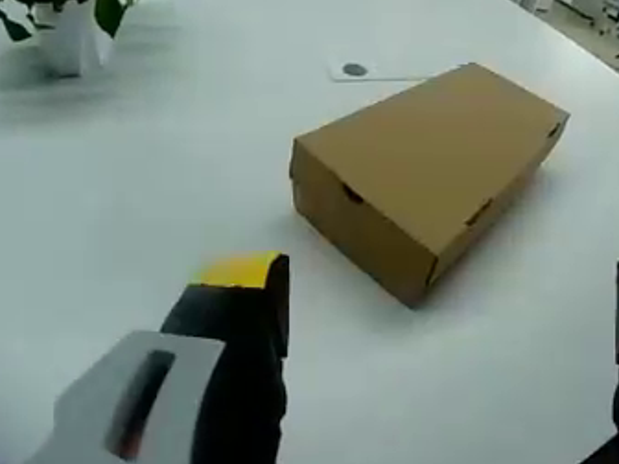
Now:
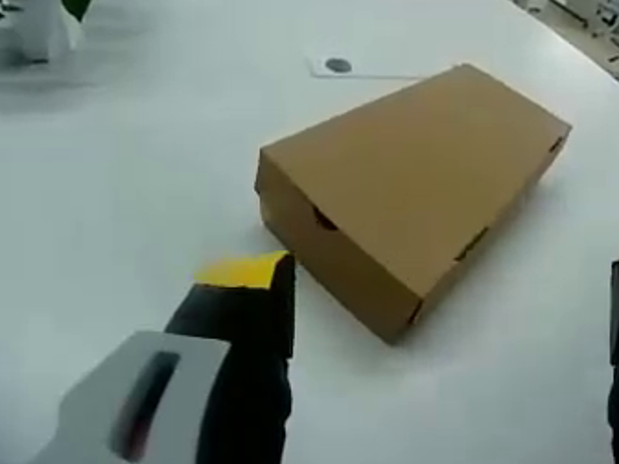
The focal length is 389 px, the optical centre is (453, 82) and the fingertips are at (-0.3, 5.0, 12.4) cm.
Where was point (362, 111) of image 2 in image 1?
[379, 106]
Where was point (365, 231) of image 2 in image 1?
[388, 201]
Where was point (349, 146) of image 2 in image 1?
[371, 134]
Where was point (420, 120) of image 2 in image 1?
[432, 112]
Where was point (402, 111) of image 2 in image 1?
[416, 105]
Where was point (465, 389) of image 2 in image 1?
[477, 346]
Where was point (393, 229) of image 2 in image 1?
[411, 200]
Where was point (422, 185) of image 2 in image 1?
[436, 164]
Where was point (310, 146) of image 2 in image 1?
[338, 135]
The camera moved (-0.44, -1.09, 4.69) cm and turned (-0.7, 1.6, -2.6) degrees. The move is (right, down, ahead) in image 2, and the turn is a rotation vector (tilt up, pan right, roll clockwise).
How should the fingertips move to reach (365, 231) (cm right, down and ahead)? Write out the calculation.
Match in image 1: (388, 201)
Lens distortion: too large to triangulate
Depth by eye ≈ 22.8 cm
Right of the camera ≈ -5.6 cm
Down from the camera ≈ 9.4 cm
From the fingertips = (right, down, depth) − fingertips = (-5.6, 9.4, 22.8) − (-0.3, 5.0, 12.4) = (-5.3, 4.4, 10.4) cm
Is that point where the fingertips would close? no
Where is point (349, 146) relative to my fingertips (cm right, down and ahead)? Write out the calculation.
Match in image 1: (371, 134)
Lens distortion: small
Without the rotation = (371, 134) rotated by (0.7, -1.6, 2.6) degrees = (358, 125)
Shift in y = 125 − 146 = -21 px
Pixels from centre = 125 − 82 = 43 px
Depth = (focal length × move down − pixels from centre × move ahead) / shift = (389 × (-1.09) − 43 × 4.69) / (-21) = (-424.01 − 201.67) / (-21) = -625.68 / (-21) = 29.8 cm
Right of the camera ≈ -8.3 cm
Down from the camera ≈ 5.1 cm
From the fingertips = (right, down, depth) − fingertips = (-8.3, 5.1, 29.8) − (-0.3, 5.0, 12.4) = (-8.0, 0.1, 17.4) cm
Is that point where the fingertips would close? no
